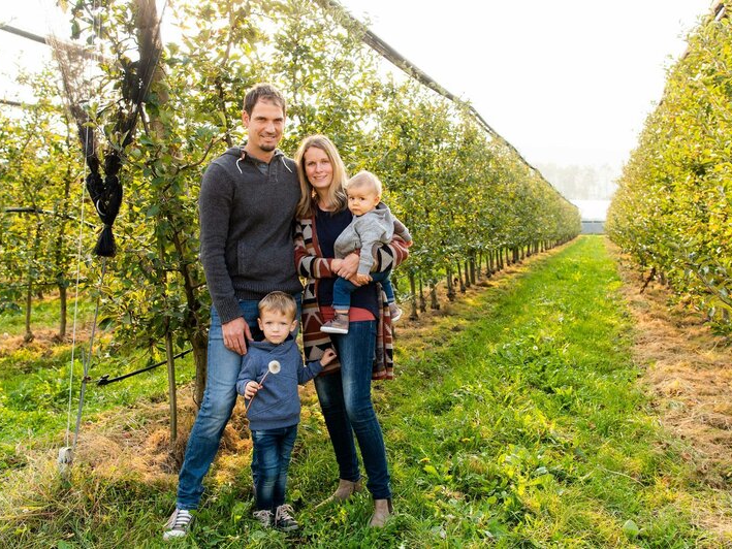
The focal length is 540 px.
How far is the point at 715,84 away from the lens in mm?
4373

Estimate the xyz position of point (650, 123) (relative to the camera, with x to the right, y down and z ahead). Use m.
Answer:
(6.54, -3.46, 12.13)

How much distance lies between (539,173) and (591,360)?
25.7 m

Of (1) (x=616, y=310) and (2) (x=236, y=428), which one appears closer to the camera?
(2) (x=236, y=428)

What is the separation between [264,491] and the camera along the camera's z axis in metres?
3.03

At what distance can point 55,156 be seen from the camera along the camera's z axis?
7.73 metres

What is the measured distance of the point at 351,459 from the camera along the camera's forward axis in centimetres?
332

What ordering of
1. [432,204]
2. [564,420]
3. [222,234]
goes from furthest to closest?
1. [432,204]
2. [564,420]
3. [222,234]

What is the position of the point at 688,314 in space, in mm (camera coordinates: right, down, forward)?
(5452, 673, 8920)

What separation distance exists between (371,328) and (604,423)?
2.52m

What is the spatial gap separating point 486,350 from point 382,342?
13.4ft

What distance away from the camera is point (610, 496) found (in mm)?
3277

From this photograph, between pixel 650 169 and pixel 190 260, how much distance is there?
29.2ft

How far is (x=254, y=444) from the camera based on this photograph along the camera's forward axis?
116 inches

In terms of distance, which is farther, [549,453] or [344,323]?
[549,453]

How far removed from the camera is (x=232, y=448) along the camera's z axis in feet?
13.5

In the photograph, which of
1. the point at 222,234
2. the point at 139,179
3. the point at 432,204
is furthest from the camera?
the point at 432,204

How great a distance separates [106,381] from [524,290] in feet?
34.3

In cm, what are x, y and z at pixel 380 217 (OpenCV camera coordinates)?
(8, -31, 298)

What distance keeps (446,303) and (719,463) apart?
7.48 meters

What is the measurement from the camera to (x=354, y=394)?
2.93 metres

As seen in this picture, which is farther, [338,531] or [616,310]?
[616,310]

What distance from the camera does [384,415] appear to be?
4.88 meters
